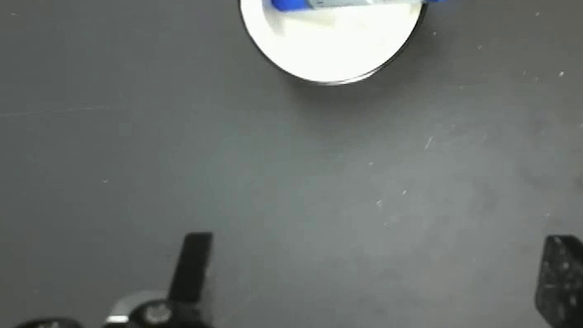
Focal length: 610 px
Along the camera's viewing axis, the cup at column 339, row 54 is 12.3 inches out.
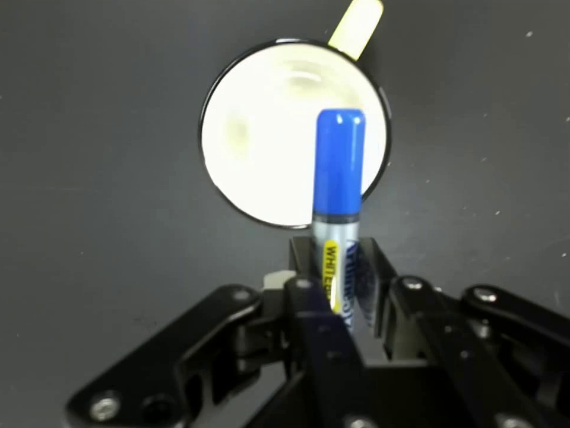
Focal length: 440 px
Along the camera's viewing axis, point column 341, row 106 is 8.3 inches out.
